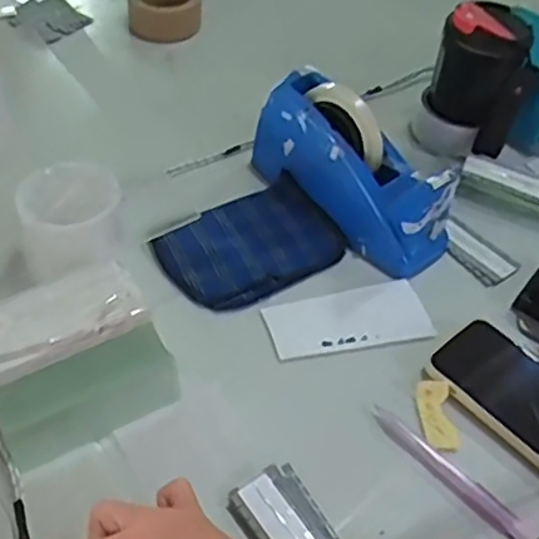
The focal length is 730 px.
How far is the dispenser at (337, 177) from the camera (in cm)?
70.4
